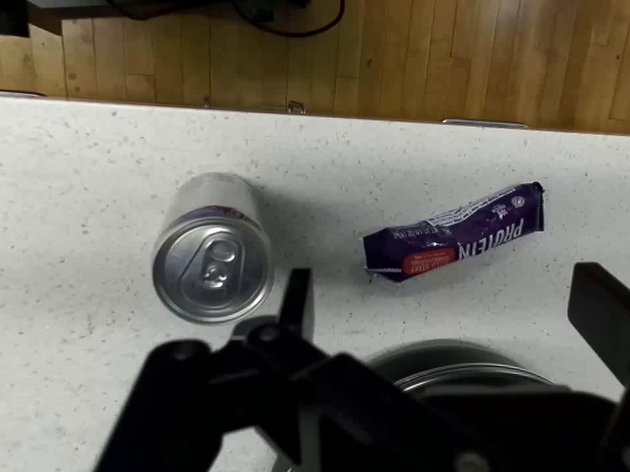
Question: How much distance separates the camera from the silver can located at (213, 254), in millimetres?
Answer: 222 millimetres or so.

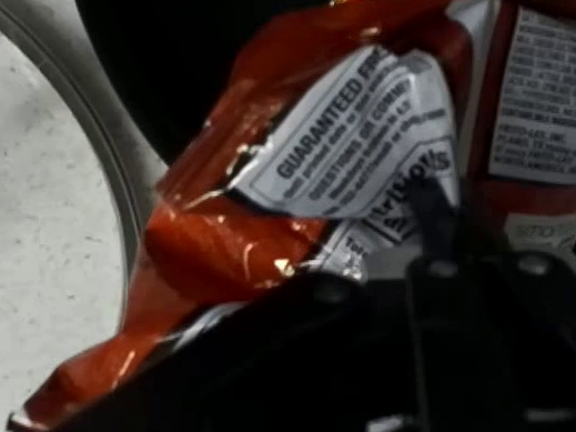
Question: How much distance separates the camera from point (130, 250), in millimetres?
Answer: 317 millimetres or so.

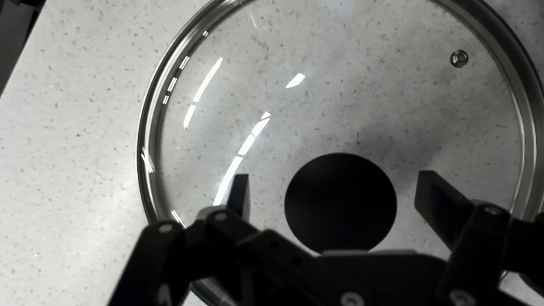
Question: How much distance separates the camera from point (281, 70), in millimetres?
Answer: 214 millimetres or so.

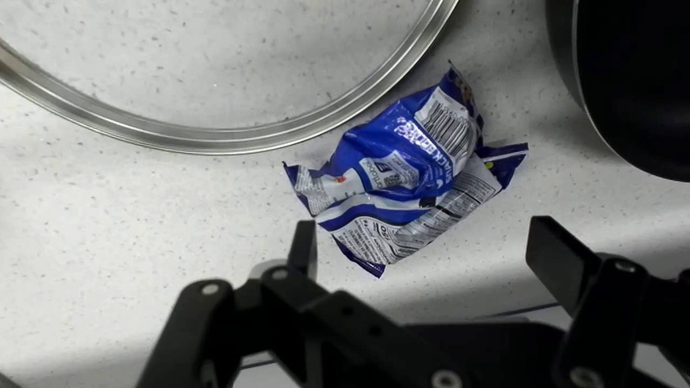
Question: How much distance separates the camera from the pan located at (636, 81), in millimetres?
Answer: 250 millimetres or so.

